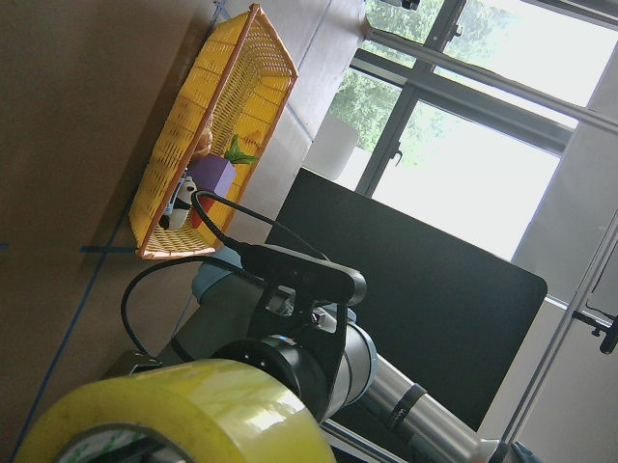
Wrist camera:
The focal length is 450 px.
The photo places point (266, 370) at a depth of 28.4 cm.
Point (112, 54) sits 51.5 cm from the camera.
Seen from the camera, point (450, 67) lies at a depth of 134.1 cm.
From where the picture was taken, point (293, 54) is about 100.0 cm away.
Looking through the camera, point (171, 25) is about 58.7 cm away.
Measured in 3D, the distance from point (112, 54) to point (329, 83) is 92.2 cm.
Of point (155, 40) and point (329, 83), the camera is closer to point (155, 40).
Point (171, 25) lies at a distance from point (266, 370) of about 49.4 cm.
